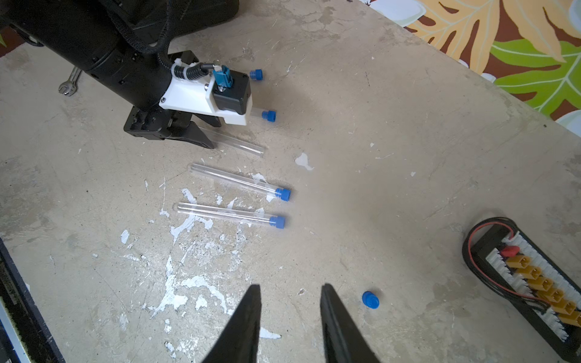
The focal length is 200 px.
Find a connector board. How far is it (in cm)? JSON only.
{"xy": [527, 273], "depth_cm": 24.2}
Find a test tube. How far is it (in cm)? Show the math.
Position in the image: (261, 187)
Endpoints: (188, 166), (289, 195)
Size in the image = sqrt((289 - 188)^2 + (195 - 166)^2) = 105 px
Physical size: about 16.4 cm
Distance from the camera = focal length * physical size / size in the image = 200 * 16.4 / 105 = 31.2 cm
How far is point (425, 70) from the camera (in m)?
0.359
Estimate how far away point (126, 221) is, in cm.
29.3
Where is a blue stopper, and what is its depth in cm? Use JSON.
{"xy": [370, 299], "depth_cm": 24.3}
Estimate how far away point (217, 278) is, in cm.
26.8
